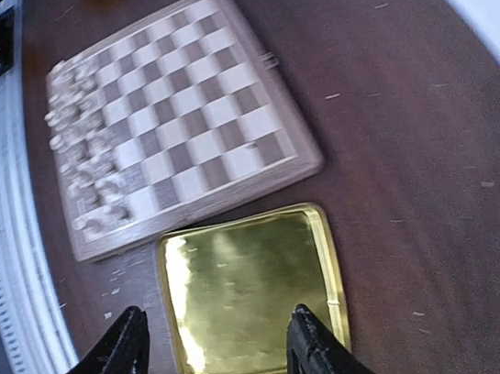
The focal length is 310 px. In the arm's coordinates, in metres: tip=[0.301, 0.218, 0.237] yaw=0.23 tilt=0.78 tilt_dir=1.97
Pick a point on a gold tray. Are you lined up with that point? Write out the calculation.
Gold tray: pixel (236, 278)
Going straight down, the gripper lands at: (252, 281)
Offset right in the image ≈ -0.017 m
Offset up in the image ≈ 0.005 m
Image right, in the arm's axes = (cos(yaw), sin(yaw)) = (cos(0.23), sin(0.23)) = (0.974, 0.228)
Image up, in the arm's axes = (-sin(yaw), cos(yaw)) = (-0.228, 0.974)
Move = offset right × image right + offset up × image up = -0.017 × (0.974, 0.228) + 0.005 × (-0.228, 0.974) = (-0.018, 0.001) m
New position = tip + move = (0.301, 0.218) + (-0.018, 0.001) = (0.283, 0.219) m
Length of the move = √((-0.018)² + 0.001²) = 0.018 m
Lined up (within 0.02 m)? 0.018 < 0.02, so yes
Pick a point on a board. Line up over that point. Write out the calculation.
Board: pixel (174, 120)
Going straight down, the gripper lands at: (252, 281)
Offset right in the image ≈ -0.077 m
Offset up in the image ≈ 0.175 m
Image right, in the arm's axes = (cos(yaw), sin(yaw)) = (cos(0.23), sin(0.23)) = (0.974, 0.228)
Image up, in the arm's axes = (-sin(yaw), cos(yaw)) = (-0.228, 0.974)
Move = offset right × image right + offset up × image up = -0.077 × (0.974, 0.228) + 0.175 × (-0.228, 0.974) = (-0.115, 0.153) m
New position = tip + move = (0.301, 0.218) + (-0.115, 0.153) = (0.186, 0.371) m
Length of the move = √((-0.115)² + 0.153²) = 0.191 m
Lined up to begin with (within 0.02 m)? 0.191 ≥ 0.02, so no
